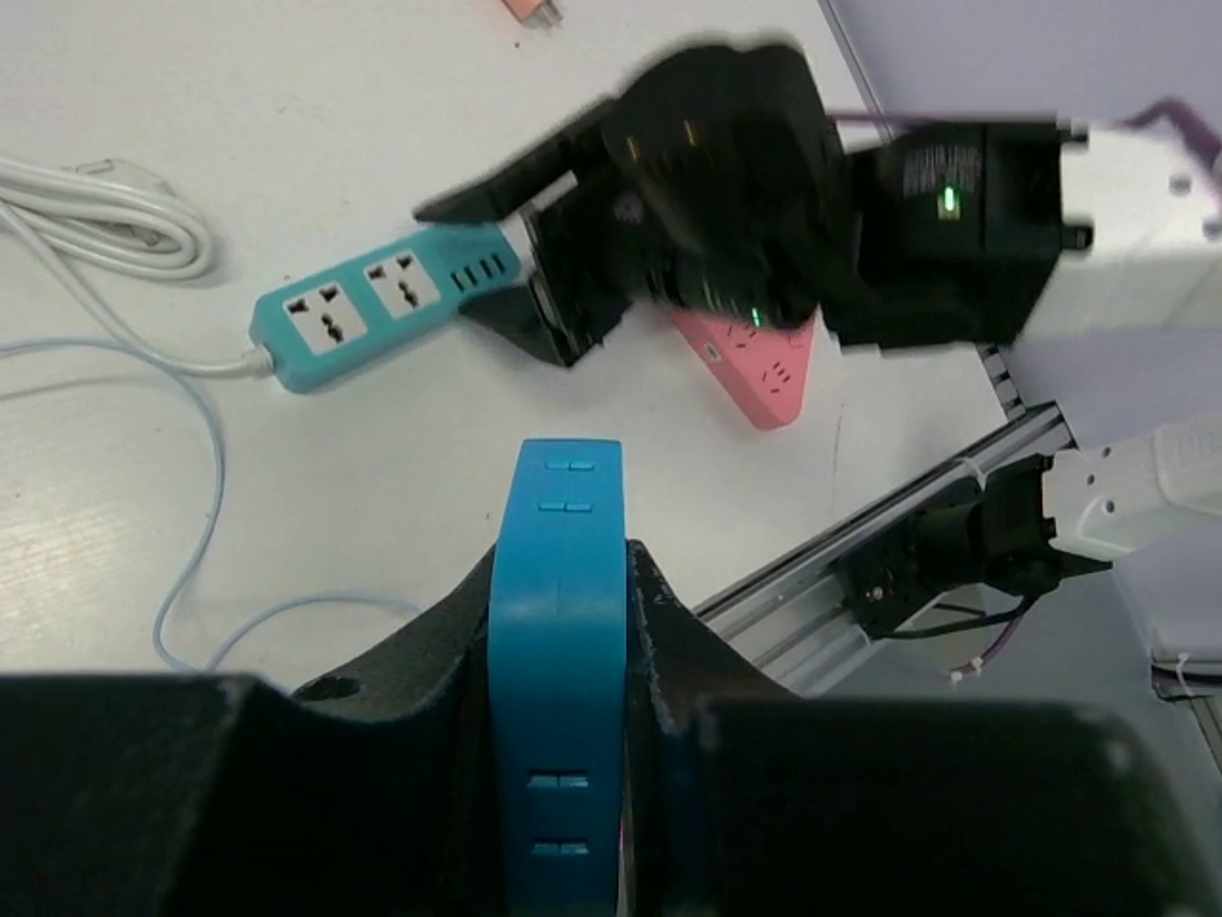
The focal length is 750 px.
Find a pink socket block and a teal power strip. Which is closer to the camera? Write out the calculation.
Pink socket block: pixel (757, 363), depth ≈ 54.5 cm
Teal power strip: pixel (325, 325), depth ≈ 40.2 cm
Depths: 40.2 < 54.5
Answer: teal power strip
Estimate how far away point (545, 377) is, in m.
0.493
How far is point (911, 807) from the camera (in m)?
0.031
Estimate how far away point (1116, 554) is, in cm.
46.6
